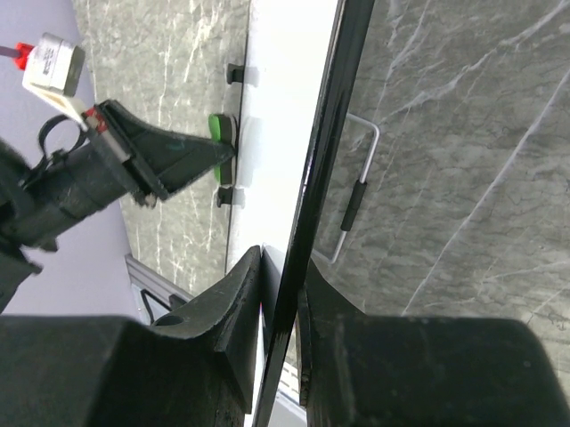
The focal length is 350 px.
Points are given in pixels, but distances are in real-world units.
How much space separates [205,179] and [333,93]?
42.8cm

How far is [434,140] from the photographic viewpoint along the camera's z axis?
264 mm

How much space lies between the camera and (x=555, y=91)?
20.7 centimetres

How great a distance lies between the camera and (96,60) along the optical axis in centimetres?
59.7

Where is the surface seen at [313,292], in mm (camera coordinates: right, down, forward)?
(6, 22, 94)

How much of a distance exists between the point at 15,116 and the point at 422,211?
2.222 feet

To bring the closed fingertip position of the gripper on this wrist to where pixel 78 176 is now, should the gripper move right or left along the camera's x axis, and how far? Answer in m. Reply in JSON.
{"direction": "left", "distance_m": 0.180}

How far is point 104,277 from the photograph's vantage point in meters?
0.781

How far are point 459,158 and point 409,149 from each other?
1.53 inches

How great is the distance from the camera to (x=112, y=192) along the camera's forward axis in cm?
31.7

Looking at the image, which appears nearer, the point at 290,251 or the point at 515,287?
the point at 290,251

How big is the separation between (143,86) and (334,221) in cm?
36.9

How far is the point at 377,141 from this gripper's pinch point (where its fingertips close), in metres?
0.182

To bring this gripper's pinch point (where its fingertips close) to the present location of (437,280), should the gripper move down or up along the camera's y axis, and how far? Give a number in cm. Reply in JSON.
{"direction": "down", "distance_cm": 4.0}

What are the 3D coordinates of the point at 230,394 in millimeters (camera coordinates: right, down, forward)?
(-12, 36, 68)

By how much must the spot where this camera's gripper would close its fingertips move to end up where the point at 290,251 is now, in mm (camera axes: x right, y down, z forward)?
(5, -7, -51)

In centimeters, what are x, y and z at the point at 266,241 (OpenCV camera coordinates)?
(-1.0, 1.1, 13.3)

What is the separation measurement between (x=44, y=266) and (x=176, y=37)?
0.537 metres

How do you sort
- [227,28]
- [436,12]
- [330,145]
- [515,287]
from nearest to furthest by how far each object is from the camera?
[330,145]
[436,12]
[515,287]
[227,28]

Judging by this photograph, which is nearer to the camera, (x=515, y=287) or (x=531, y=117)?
(x=531, y=117)

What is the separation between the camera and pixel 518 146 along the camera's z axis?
22.8 centimetres

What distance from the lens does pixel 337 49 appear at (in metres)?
0.076

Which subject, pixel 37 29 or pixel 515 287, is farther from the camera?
pixel 37 29

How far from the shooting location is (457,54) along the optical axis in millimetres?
235

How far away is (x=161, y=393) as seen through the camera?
0.143 feet

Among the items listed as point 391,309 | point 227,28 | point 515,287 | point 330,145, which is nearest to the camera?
point 330,145

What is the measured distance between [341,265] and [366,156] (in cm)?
12.2
